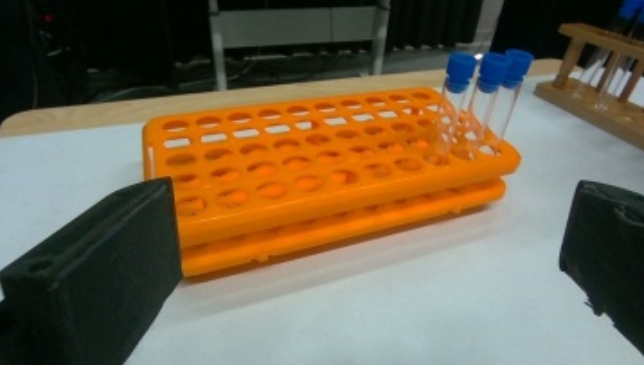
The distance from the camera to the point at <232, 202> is 0.222 m.
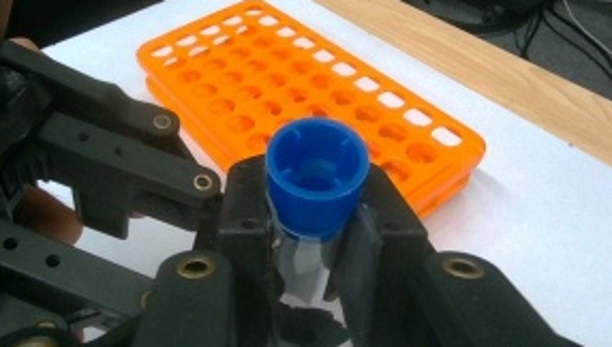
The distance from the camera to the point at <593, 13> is 1.659 m.
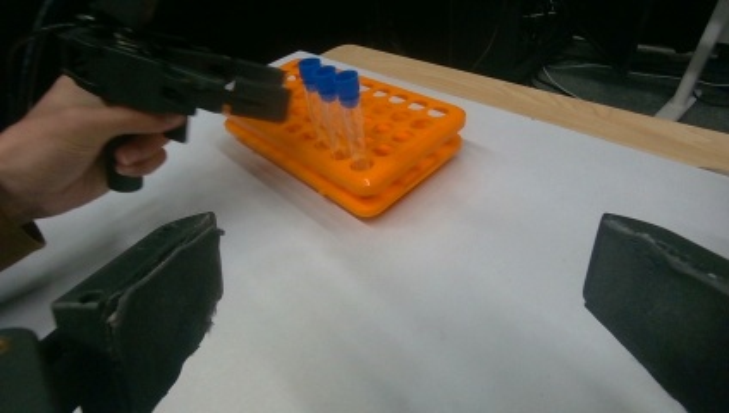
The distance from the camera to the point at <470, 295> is 0.237 m.
